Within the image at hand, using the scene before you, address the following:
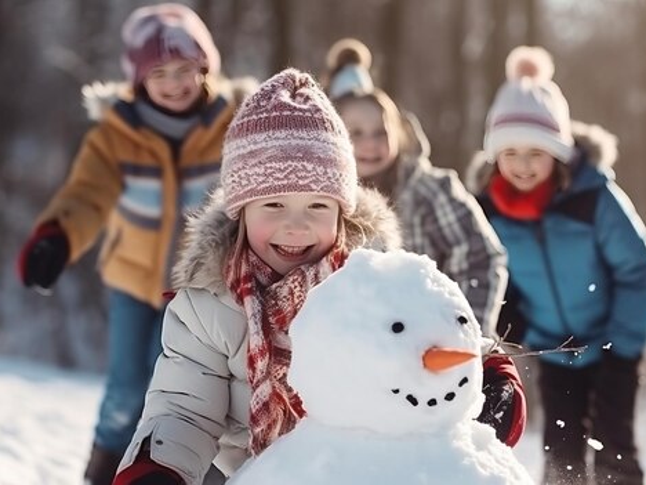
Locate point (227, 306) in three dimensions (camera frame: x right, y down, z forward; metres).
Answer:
(-0.23, 0.15, 2.59)

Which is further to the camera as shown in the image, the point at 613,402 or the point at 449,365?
the point at 613,402

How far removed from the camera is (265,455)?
75.9 inches

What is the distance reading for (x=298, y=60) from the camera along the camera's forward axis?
51.7 feet

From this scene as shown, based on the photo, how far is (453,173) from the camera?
14.1 feet

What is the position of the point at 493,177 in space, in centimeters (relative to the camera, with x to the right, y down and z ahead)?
(72, -27, 461)

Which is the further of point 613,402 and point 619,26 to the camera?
point 619,26

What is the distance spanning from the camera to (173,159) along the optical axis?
182 inches

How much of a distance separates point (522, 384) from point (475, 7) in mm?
15712

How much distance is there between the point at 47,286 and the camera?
359 cm

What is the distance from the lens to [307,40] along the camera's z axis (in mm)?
17921

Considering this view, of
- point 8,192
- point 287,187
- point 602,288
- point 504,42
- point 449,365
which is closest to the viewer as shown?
point 449,365

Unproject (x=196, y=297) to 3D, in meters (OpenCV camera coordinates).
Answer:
(-0.30, 0.13, 2.61)

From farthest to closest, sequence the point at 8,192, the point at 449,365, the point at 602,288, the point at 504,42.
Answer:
the point at 8,192 > the point at 504,42 > the point at 602,288 > the point at 449,365

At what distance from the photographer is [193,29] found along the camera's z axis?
471 cm

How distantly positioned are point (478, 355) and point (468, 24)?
15987 mm

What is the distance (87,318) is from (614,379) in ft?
48.1

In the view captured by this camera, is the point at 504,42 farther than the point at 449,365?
Yes

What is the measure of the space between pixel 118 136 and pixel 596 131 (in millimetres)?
2039

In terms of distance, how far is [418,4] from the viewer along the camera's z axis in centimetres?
1960

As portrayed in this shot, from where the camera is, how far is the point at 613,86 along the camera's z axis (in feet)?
78.9

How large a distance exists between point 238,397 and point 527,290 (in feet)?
7.44

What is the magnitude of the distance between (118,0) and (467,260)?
15432 mm
